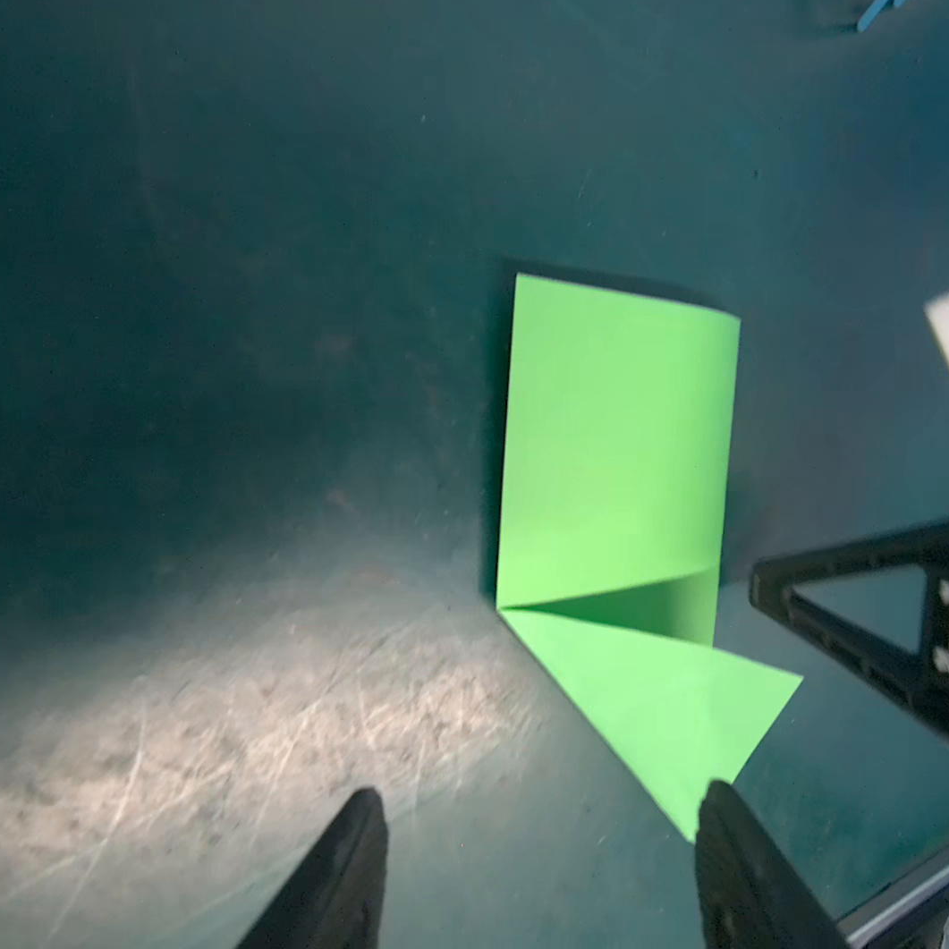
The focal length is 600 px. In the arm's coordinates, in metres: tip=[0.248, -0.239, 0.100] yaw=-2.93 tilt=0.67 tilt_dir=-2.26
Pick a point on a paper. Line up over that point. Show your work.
Paper: at (612, 451)
Spot straight below the gripper: (366, 615)
Gap right in the image ≈ 0.086 m
Gap up in the image ≈ 0.040 m
Image right, in the arm's axes = (cos(yaw), sin(yaw)) = (cos(-2.93), sin(-2.93)) = (-0.978, -0.210)
Image up, in the arm's axes = (-sin(yaw), cos(yaw)) = (0.210, -0.978)
Move = gap right × image right + gap up × image up = 0.086 × (-0.978, -0.210) + 0.040 × (0.210, -0.978) = (-0.076, -0.057) m
Target = tip + move = (0.248, -0.239) + (-0.076, -0.057) = (0.172, -0.296) m
Distance to move = √((-0.076)² + (-0.057)²) = 0.095 m
Lined up already (within 0.02 m)? 0.095 ≥ 0.02, so no
